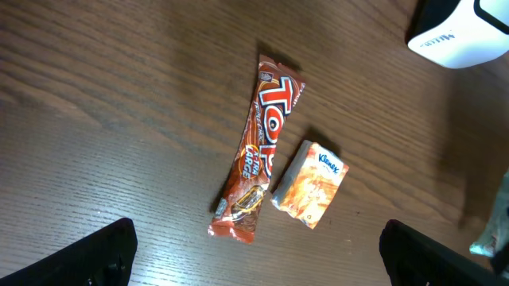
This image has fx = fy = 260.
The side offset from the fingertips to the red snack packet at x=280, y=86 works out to 2 centimeters right.
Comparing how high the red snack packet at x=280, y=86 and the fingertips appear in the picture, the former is higher.
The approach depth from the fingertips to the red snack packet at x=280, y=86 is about 15 centimeters.
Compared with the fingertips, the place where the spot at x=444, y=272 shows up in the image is lower.
